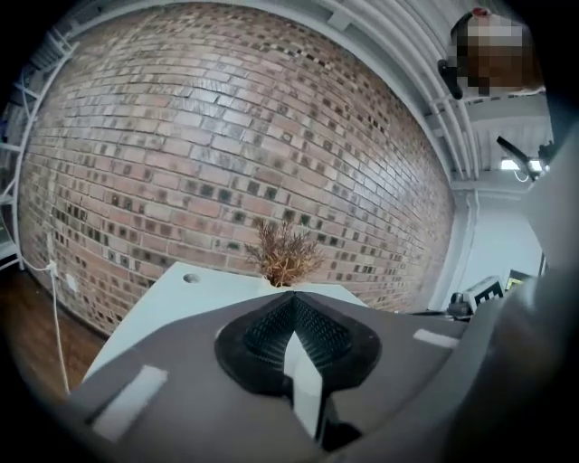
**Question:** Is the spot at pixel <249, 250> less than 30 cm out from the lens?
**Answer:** nope

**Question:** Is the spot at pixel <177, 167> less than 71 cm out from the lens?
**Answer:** yep

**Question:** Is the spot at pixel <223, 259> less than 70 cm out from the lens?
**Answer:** yep

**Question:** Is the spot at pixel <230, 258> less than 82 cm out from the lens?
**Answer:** yep

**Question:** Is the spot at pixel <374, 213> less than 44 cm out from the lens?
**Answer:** nope

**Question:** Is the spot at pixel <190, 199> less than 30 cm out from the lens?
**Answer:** nope

